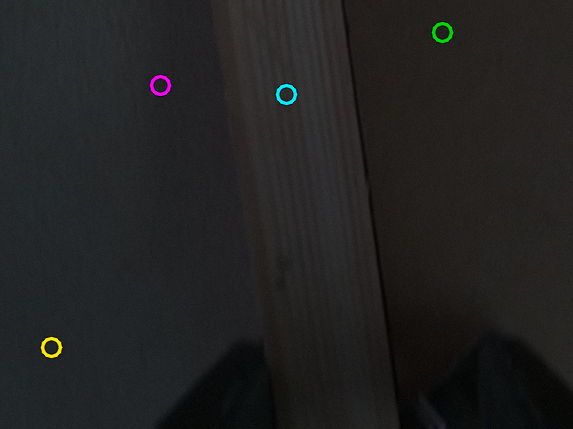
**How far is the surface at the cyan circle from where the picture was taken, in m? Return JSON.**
{"result_m": 0.085}

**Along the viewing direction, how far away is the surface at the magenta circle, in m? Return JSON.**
{"result_m": 0.105}

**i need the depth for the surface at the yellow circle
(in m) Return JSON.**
{"result_m": 0.116}

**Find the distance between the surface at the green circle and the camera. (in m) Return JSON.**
{"result_m": 0.097}

